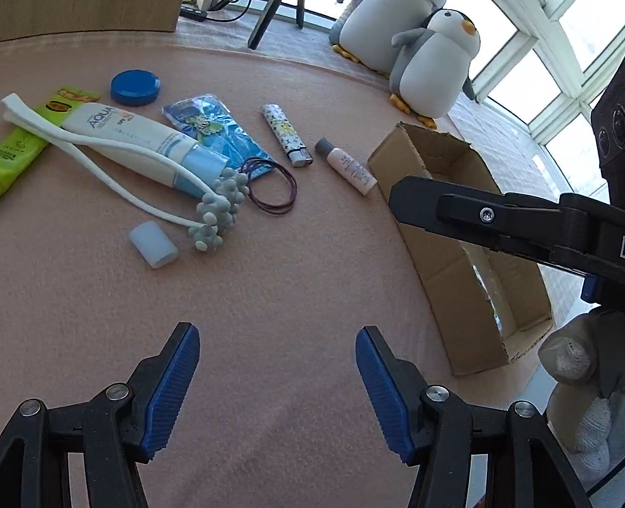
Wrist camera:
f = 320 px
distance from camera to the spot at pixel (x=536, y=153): 113 cm
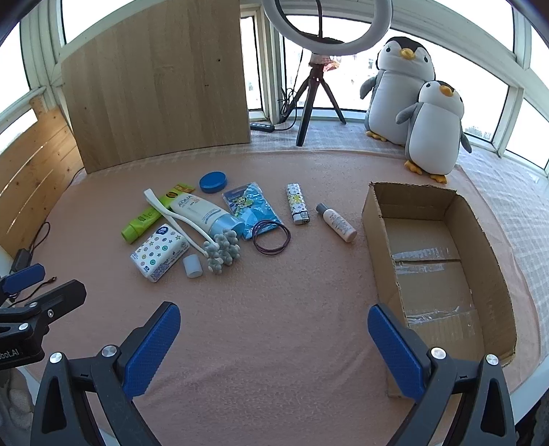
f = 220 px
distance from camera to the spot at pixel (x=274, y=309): 24 cm
